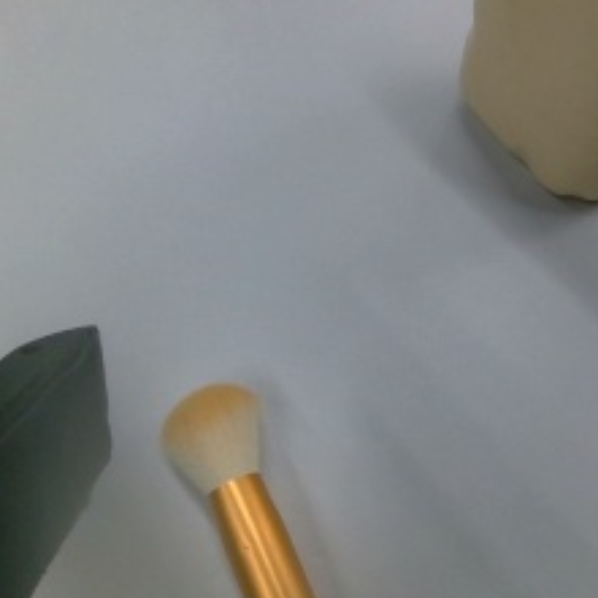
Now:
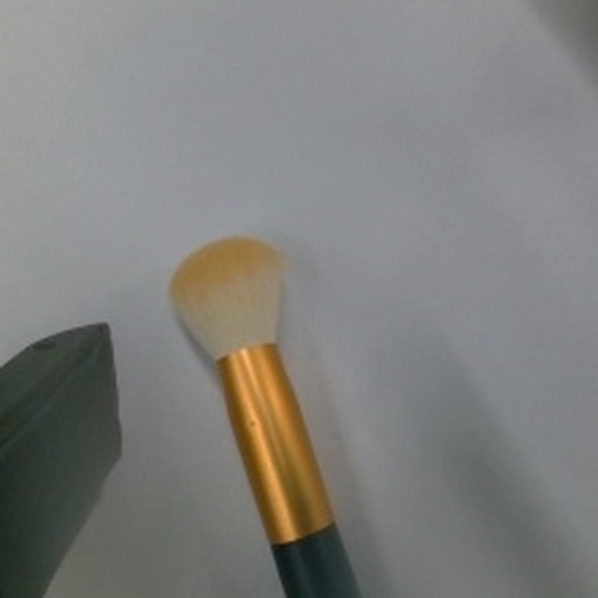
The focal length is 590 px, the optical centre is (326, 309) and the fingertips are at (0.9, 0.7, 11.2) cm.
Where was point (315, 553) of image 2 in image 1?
out of view
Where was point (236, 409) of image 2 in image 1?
[229, 537]
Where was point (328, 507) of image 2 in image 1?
out of view
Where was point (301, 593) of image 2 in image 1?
out of view
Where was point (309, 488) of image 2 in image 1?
out of view
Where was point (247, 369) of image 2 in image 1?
[236, 498]
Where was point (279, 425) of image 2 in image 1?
[270, 548]
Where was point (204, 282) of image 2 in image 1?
[191, 424]
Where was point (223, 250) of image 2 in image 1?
[205, 395]
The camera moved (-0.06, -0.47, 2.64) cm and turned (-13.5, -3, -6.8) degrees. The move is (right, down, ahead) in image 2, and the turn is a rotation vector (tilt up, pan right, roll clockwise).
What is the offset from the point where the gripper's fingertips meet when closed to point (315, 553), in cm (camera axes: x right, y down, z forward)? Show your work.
In image 1: out of view, so can't triangulate
Estimated depth ≈ 13.6 cm
Right of the camera = (x - centre x) × depth / focal length = (315 - 326) × 13.6 / 590 = -0.3 cm
Down from the camera = (y - centre y) × depth / focal length = (553 - 309) × 13.6 / 590 = 5.6 cm
Offset = (right, down, depth) - fingertips = (-0.3, 5.6, 13.6) - (0.9, 0.7, 11.2) = (-1.2, 4.9, 2.4) cm
Would closing now pinch that exact spot? no
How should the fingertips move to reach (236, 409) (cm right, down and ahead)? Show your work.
In image 1: (229, 537)
Lens distortion: small
Corrected for the turn = (229, 537) rotated by (13.5, 3, 6.8) degrees = (248, 377)
Shift in y = 377 - 409 = -32 px
Pixels from centre = 377 - 309 = 68 px
Depth = (focal length × move down - pixels from centre × move ahead) / shift = (590 × (-0.47) - 68 × 2.64) / (-32) = (-277.3 - 179.52) / (-32) = -456.82 / (-32) = 14.3 cm
Right of the camera = (x - centre x) × depth / focal length = (236 - 326) × 14.3 / 590 = -2.2 cm
Down from the camera = (y - centre y) × depth / focal length = (409 - 309) × 14.3 / 590 = 2.4 cm
Offset = (right, down, depth) - fingertips = (-2.2, 2.4, 14.3) - (0.9, 0.7, 11.2) = (-3.1, 1.7, 3.1) cm
Would closing now pinch that exact spot? no
